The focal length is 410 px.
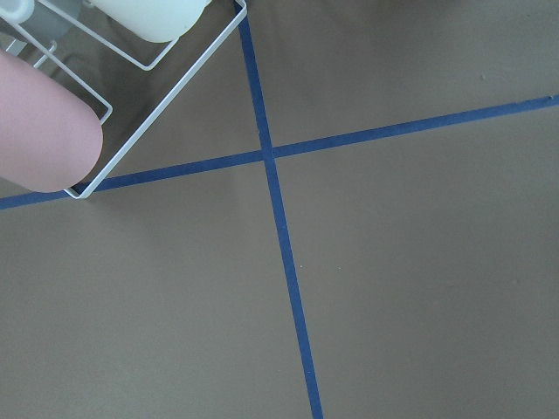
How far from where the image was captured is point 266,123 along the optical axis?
36.8 centimetres

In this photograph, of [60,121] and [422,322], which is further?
[422,322]

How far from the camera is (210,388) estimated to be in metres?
0.377

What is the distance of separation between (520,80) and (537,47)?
0.112 feet

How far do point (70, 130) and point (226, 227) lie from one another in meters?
0.150

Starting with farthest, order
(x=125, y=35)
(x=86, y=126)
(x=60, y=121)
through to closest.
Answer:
1. (x=125, y=35)
2. (x=86, y=126)
3. (x=60, y=121)

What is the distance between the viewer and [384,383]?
0.381 meters

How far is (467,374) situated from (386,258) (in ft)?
0.444

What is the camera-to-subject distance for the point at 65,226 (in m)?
0.368

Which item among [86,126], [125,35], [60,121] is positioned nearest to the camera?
[60,121]

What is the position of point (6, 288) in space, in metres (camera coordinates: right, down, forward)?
(-0.250, 0.070, 0.369)

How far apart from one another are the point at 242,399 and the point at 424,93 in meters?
0.328

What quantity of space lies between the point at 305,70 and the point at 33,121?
22.2 centimetres

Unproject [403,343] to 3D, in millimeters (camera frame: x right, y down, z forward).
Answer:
(115, 123, 379)

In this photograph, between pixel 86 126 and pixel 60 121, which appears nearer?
pixel 60 121

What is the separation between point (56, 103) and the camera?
0.884 ft

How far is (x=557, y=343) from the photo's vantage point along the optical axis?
1.254 ft

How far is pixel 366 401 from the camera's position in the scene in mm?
381

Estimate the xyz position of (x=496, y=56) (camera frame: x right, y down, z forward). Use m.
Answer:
(0.198, -0.142, 0.370)

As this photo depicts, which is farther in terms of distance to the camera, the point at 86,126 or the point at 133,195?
the point at 133,195

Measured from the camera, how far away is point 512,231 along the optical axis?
37.7 centimetres

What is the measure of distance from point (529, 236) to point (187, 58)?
13.92 inches

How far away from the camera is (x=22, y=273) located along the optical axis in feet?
1.211
